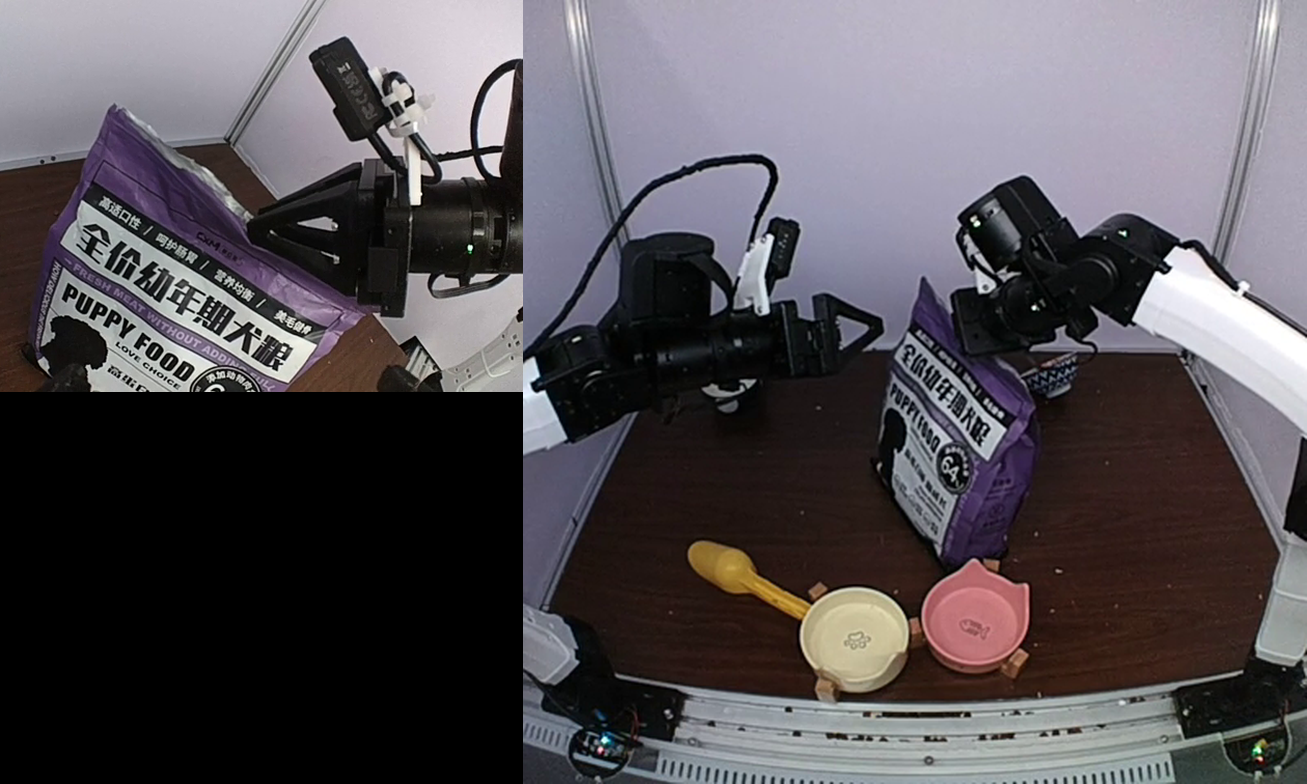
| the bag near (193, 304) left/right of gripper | left |
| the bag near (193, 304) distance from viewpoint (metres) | 0.255 |
